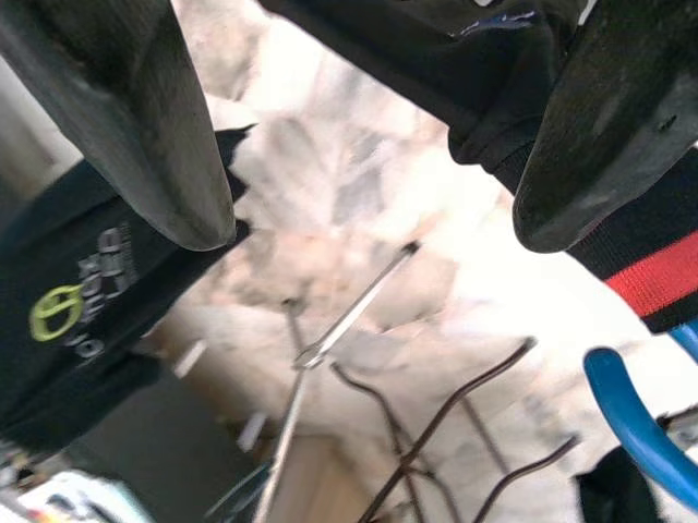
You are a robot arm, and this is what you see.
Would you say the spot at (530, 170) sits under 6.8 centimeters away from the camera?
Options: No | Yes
No
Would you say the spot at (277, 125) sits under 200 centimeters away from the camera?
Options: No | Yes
Yes
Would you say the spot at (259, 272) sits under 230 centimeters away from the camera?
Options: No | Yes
Yes
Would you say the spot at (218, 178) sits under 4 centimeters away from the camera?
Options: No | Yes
No
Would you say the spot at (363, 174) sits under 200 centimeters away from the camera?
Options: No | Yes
Yes
